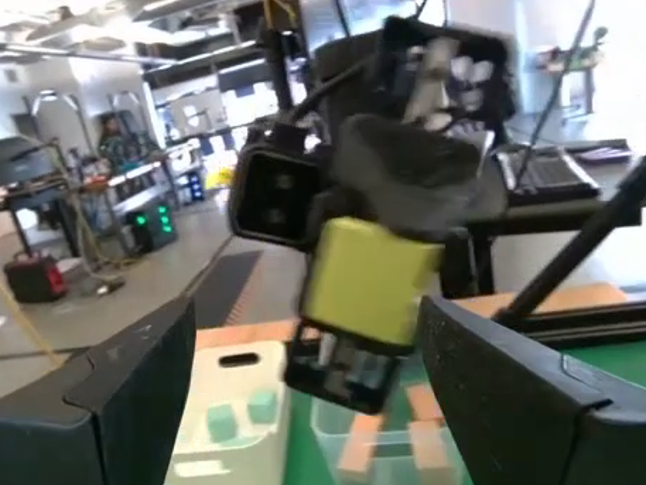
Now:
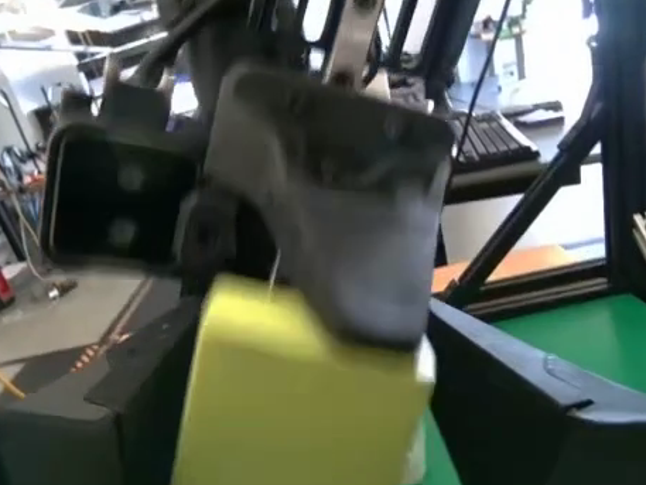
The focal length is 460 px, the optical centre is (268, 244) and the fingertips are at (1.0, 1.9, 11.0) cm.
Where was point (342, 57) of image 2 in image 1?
[420, 107]
